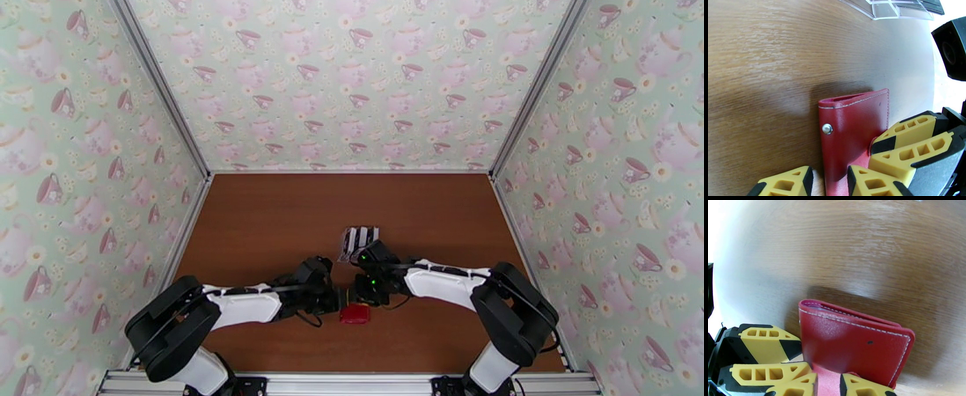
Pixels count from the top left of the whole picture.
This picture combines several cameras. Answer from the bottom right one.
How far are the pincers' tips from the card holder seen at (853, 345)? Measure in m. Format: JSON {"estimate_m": 0.03}
